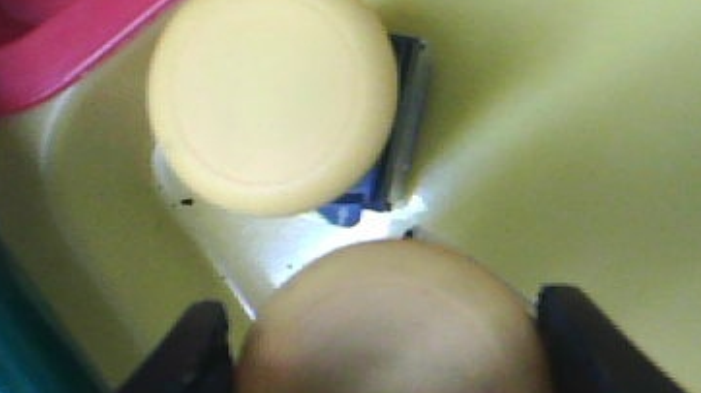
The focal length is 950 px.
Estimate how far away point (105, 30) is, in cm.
19.5
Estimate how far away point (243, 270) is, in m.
0.218
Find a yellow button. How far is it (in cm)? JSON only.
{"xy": [272, 70], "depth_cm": 14.2}
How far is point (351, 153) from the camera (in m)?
0.140
